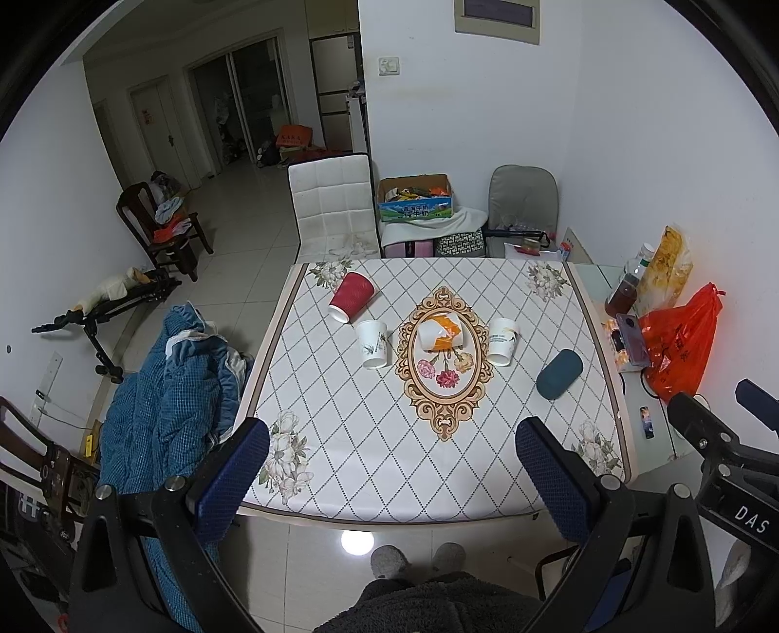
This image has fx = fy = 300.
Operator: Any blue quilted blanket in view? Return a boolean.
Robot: True
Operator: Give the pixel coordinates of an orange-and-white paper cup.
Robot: (440, 332)
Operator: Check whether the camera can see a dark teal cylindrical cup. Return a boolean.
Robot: True
